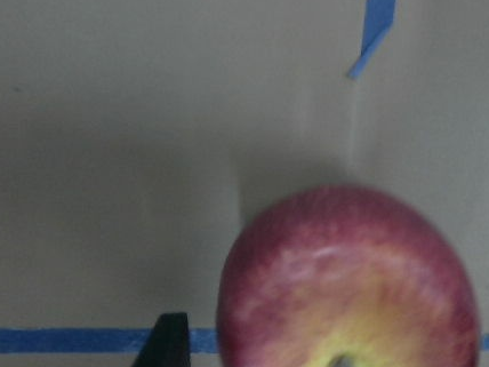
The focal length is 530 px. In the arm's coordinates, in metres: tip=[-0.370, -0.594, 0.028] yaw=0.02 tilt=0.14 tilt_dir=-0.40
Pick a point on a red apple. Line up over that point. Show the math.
Red apple: pixel (349, 306)
Spot straight below the gripper: (345, 322)
Gap right in the image ≈ -0.006 m
Gap up in the image ≈ 0.021 m
Image right, in the arm's axes = (cos(yaw), sin(yaw)) = (cos(0.02), sin(0.02)) = (1.000, 0.020)
Image up, in the arm's axes = (-sin(yaw), cos(yaw)) = (-0.020, 1.000)
Move = gap right × image right + gap up × image up = -0.006 × (1.000, 0.020) + 0.021 × (-0.020, 1.000) = (-0.006, 0.021) m
Target = tip + move = (-0.370, -0.594) + (-0.006, 0.021) = (-0.376, -0.573) m
Length of the move = √((-0.006)² + 0.021²) = 0.022 m
Already lined up (within 0.02 m)? 0.022 ≥ 0.02, so no
